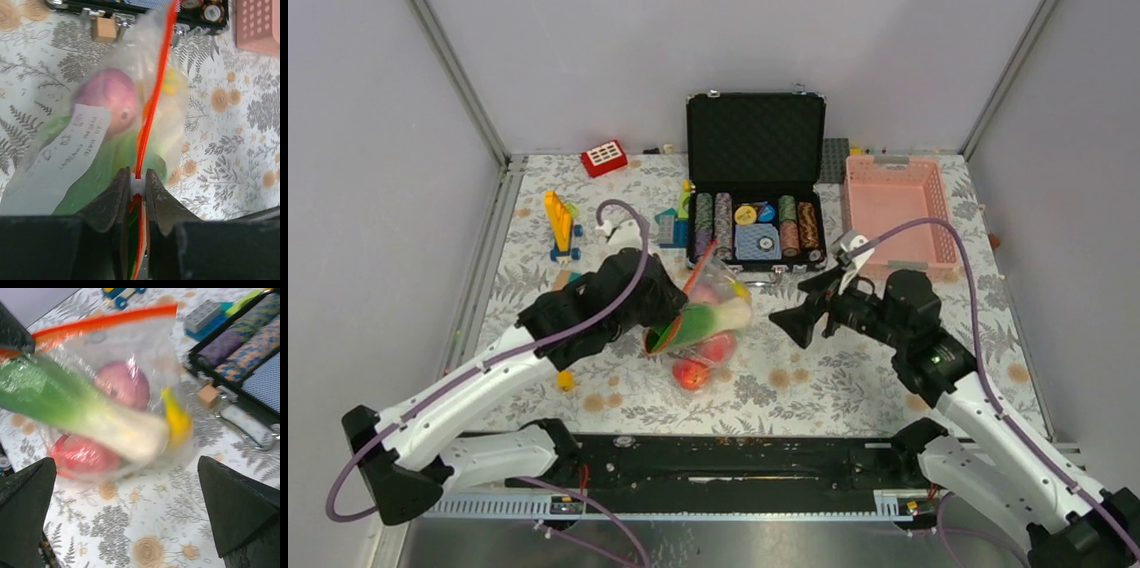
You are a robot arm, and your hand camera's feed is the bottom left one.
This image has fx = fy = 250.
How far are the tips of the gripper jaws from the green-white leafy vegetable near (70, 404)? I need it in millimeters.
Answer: 120 mm
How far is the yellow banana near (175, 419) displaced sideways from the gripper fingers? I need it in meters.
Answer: 0.055 m to the right
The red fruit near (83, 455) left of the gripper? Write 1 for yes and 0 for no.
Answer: 1
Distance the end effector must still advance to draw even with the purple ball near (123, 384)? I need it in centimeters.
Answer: 13.0 cm
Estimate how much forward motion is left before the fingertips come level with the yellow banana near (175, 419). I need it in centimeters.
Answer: 11.1 cm
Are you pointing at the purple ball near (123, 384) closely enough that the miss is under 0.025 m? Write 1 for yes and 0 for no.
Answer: 0
